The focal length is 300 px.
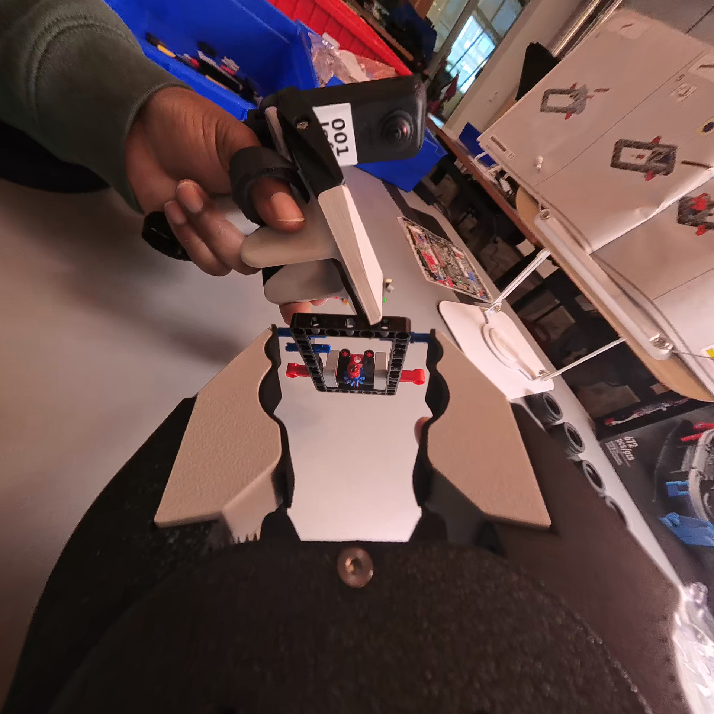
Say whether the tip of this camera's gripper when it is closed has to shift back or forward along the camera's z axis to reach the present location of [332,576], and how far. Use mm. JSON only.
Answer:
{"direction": "back", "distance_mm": 104}

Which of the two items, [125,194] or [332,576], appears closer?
[332,576]

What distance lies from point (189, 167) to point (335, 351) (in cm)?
13.1

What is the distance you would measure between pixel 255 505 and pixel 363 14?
12.243 feet

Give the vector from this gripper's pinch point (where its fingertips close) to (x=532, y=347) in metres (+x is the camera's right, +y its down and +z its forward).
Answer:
(0.332, -0.004, 0.415)

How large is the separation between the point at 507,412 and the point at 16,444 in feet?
0.677

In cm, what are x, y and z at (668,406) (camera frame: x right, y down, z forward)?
(46.4, 7.4, 44.7)

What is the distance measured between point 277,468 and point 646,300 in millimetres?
396

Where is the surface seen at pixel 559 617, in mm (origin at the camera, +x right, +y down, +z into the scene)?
(30, 38, 44)

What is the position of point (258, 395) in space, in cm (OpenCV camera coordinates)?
(-3.0, 1.2, 9.1)

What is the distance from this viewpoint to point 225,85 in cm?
44.9

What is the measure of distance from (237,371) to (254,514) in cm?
4.9

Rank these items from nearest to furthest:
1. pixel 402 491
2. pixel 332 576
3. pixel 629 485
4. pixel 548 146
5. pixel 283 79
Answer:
1. pixel 332 576
2. pixel 402 491
3. pixel 548 146
4. pixel 629 485
5. pixel 283 79

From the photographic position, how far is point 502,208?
1579mm

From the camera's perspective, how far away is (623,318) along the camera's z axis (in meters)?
0.321

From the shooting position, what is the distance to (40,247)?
18.8 centimetres

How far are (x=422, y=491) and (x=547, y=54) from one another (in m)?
2.188

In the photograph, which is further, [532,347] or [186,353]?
[532,347]

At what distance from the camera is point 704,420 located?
39.9cm

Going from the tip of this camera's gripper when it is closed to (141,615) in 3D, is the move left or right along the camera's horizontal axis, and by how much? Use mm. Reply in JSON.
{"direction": "left", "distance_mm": 32}

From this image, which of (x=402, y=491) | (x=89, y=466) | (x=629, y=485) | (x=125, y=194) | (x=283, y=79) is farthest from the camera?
(x=283, y=79)

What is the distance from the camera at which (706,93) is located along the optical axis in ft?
0.993

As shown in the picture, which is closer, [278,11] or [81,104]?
[81,104]

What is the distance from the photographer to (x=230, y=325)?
233 millimetres

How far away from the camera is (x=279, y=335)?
14.4 centimetres

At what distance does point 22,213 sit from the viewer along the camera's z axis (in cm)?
19.3

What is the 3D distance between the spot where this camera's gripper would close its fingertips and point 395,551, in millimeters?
112
